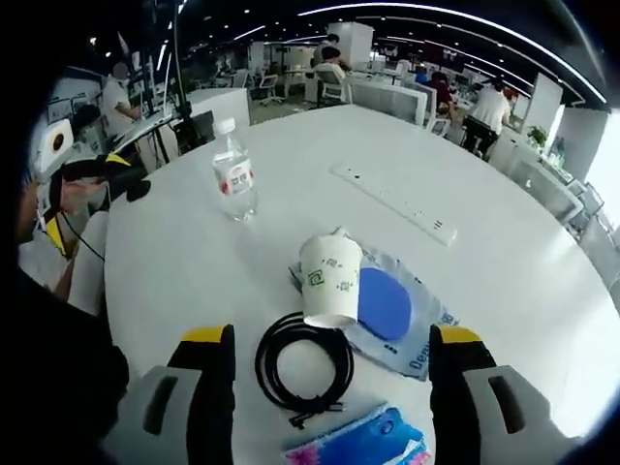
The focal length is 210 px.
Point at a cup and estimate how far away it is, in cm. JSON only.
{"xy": [331, 276], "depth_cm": 19.7}
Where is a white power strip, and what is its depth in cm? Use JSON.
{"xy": [392, 201], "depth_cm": 39.9}
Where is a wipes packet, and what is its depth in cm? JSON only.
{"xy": [402, 315], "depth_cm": 23.2}
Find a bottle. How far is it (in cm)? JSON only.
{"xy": [235, 179], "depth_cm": 27.4}
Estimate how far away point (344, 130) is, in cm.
65.2
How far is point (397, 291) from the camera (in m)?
0.252
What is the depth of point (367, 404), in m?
0.172
